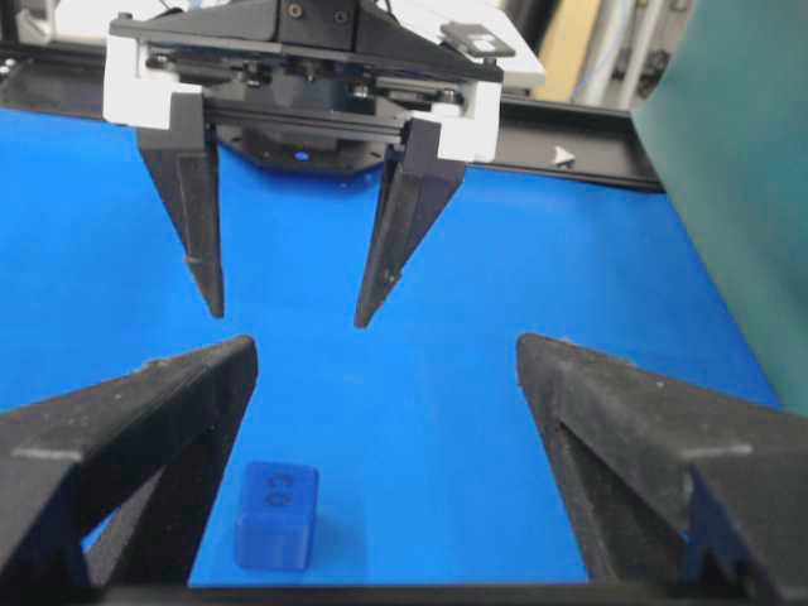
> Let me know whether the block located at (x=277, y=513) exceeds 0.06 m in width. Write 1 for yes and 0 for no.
0
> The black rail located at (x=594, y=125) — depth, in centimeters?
Approx. 94.4 cm.
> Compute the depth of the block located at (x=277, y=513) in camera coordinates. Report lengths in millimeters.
Approx. 395 mm.
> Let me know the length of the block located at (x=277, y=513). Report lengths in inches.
Approx. 2.1 in.
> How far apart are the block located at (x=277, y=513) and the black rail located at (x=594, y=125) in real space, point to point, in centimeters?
Approx. 69.3 cm.
